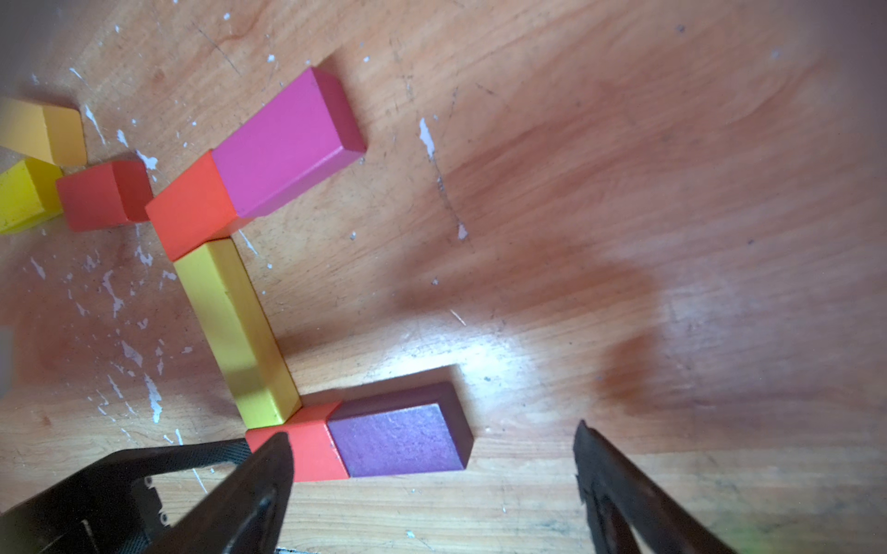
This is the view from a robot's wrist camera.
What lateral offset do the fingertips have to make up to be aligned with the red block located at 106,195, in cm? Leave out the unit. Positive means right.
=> -16.9
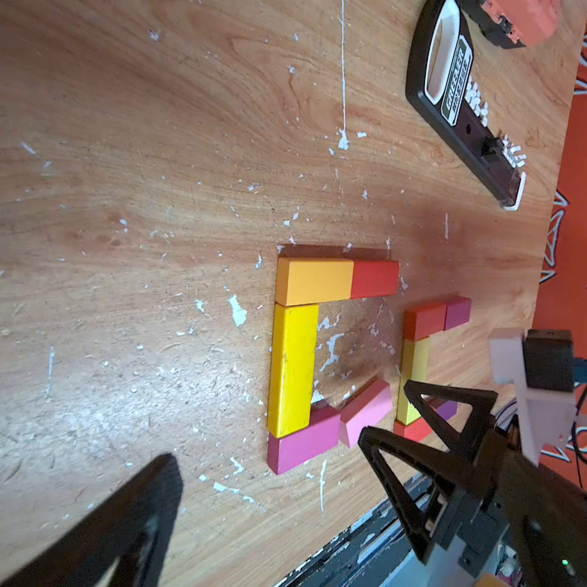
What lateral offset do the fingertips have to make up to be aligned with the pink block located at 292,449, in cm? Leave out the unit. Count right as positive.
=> -3.5
